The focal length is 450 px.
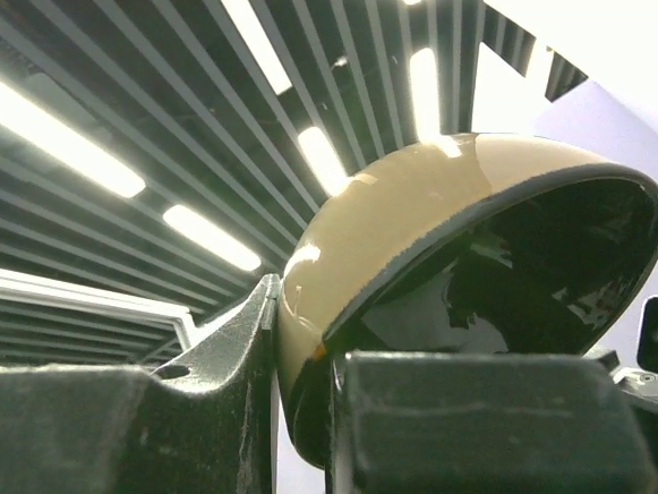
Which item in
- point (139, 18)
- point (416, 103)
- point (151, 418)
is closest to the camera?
point (151, 418)

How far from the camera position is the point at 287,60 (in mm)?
2005

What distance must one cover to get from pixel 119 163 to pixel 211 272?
4.661 feet

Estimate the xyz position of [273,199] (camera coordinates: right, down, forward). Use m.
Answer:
(-0.364, -0.308, 2.914)

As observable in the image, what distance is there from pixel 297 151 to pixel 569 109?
1887 mm

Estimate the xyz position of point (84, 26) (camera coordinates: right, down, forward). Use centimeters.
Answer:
(-86.0, -77.4, 152.4)

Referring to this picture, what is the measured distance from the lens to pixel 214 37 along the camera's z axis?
1.797 meters

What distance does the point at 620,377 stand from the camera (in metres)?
0.219

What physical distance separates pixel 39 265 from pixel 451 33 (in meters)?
2.575

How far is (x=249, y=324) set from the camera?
0.317 feet

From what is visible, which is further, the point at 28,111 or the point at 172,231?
the point at 172,231

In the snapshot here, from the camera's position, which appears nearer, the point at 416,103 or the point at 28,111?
the point at 28,111

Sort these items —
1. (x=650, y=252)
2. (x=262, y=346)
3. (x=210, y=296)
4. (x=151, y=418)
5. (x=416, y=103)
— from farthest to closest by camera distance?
(x=210, y=296)
(x=416, y=103)
(x=650, y=252)
(x=262, y=346)
(x=151, y=418)

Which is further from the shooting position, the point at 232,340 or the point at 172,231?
the point at 172,231

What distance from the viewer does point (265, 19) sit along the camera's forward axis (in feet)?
5.896

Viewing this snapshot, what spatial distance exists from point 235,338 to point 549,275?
0.376ft

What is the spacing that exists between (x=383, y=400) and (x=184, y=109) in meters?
2.192

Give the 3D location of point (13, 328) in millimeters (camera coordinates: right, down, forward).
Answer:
(-1951, 500, 2717)

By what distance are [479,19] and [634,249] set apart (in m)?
2.684

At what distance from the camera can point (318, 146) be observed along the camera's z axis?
2.621 meters

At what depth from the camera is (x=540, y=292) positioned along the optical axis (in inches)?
6.12

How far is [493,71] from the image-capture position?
45.99 inches

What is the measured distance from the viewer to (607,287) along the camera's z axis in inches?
5.64
